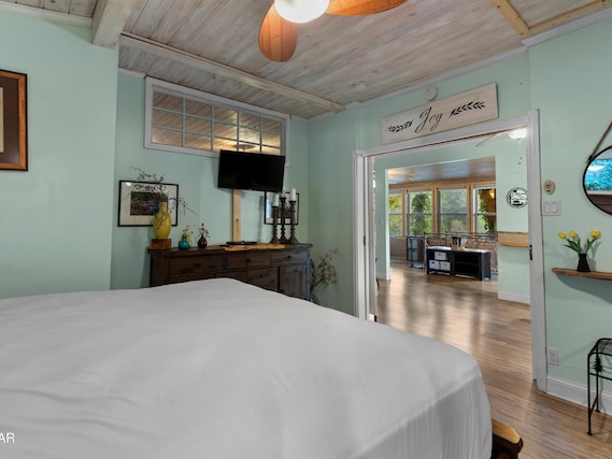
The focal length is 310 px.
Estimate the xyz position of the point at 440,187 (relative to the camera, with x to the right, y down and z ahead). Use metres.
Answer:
(3.93, -1.22, 8.91)

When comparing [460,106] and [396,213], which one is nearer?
[460,106]

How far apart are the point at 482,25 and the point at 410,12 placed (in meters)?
0.56

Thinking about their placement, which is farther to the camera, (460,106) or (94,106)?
(460,106)

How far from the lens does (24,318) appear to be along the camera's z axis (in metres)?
1.18

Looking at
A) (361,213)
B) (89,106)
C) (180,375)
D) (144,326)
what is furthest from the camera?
(361,213)

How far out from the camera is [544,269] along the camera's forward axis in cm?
221

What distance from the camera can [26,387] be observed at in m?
0.71

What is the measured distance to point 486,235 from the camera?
795 cm

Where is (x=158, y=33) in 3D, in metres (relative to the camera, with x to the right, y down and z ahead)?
(-1.08, -1.43, 2.27)

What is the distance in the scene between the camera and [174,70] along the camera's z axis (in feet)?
9.20

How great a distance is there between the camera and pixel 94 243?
7.04ft

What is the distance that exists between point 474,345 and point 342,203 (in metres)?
2.04

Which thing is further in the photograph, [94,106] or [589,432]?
[94,106]

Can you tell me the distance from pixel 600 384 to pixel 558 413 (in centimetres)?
34

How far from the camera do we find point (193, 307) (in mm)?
1342

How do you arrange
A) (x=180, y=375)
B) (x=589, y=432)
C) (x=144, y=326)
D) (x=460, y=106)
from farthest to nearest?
(x=460, y=106) → (x=589, y=432) → (x=144, y=326) → (x=180, y=375)

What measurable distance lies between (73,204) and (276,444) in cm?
219

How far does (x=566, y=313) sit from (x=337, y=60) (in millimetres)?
2585

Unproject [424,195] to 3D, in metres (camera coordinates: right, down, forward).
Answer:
(3.68, -1.06, 9.47)

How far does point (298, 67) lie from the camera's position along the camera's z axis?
8.93 feet

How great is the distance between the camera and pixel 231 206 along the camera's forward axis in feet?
11.4

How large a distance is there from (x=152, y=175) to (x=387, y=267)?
17.0 feet
